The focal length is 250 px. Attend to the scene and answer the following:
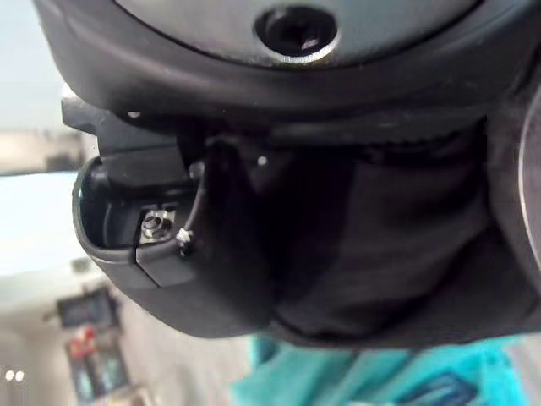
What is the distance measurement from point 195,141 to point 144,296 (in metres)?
0.050

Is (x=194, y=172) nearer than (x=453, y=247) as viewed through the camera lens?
Yes

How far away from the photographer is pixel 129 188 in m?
0.071

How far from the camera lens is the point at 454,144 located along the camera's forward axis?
0.086 m

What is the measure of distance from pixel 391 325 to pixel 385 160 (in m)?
0.071

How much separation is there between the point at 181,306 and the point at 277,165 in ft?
0.186

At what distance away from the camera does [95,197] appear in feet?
0.236

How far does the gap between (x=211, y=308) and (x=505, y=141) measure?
109 millimetres

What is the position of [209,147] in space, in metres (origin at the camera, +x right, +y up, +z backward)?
(-0.019, 0.017, -0.073)

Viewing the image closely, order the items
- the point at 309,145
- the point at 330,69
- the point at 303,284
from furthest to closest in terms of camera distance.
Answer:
the point at 303,284 > the point at 309,145 > the point at 330,69

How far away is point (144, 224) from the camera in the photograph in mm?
68

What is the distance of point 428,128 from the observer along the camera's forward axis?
68 millimetres

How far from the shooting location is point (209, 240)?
0.071m

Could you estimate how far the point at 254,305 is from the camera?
96 millimetres

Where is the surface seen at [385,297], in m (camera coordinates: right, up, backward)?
(0.047, -0.039, -0.109)

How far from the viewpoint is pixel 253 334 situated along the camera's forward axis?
10.6cm

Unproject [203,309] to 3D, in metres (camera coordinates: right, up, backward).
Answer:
(-0.024, -0.034, -0.085)

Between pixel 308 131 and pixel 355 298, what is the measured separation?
0.248 ft

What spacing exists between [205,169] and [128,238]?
0.027m

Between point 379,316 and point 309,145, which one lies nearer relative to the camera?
point 309,145

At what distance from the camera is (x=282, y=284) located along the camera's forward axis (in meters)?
0.108

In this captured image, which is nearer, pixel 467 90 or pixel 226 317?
pixel 467 90

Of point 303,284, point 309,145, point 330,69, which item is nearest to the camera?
point 330,69
